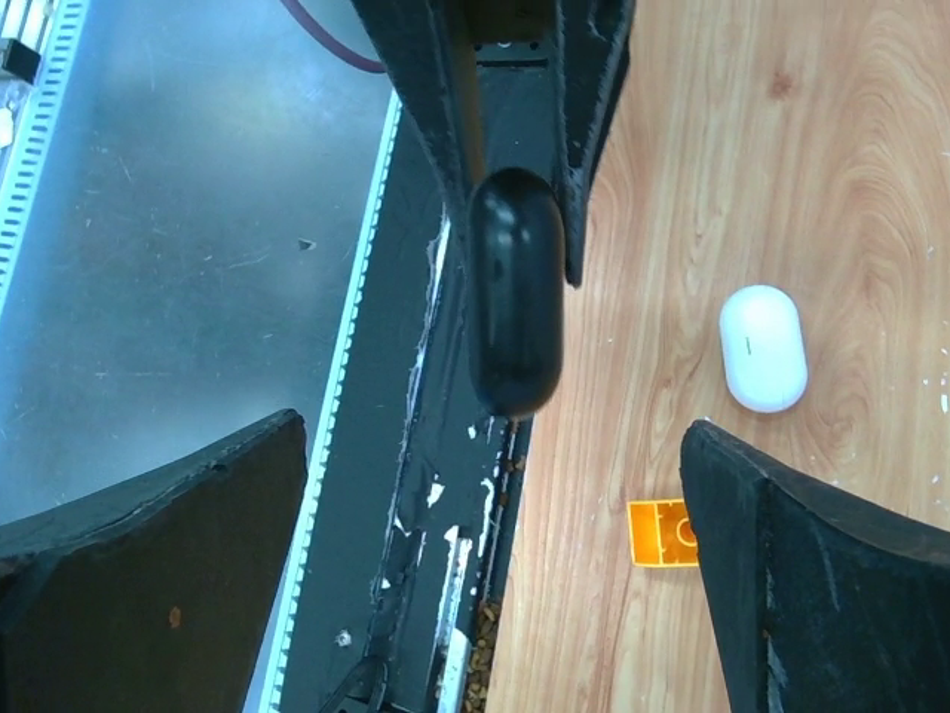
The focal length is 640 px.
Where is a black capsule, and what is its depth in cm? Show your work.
Position in the image: (514, 312)
Opposite edges: (514, 167), (518, 418)
Size in the image = √((518 - 514)² + (418 - 167)²) = 251 px
True size ≈ 6.4 cm
Distance = focal length · true size / size in the image = 640 · 6.4 / 251 = 16.3 cm
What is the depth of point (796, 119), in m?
0.36
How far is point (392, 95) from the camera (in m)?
0.45
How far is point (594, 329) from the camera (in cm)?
37.8
